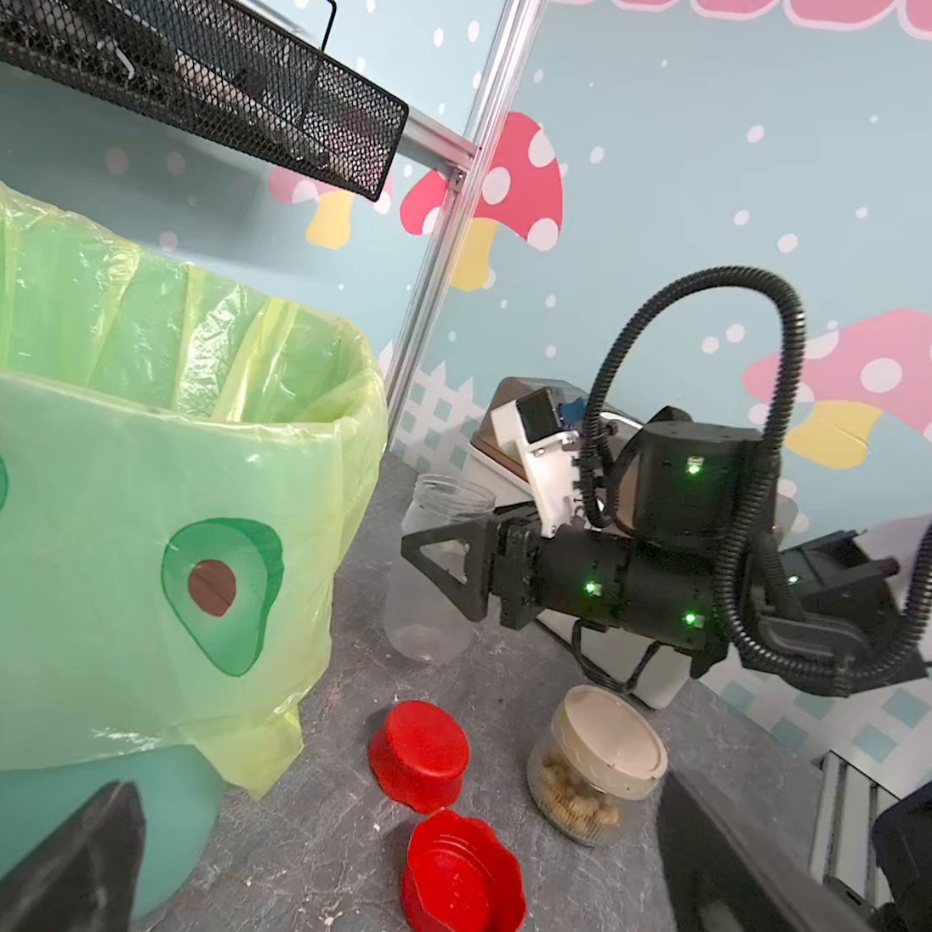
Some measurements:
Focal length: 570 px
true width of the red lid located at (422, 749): 6.4 cm
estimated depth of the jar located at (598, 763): 38.9 cm
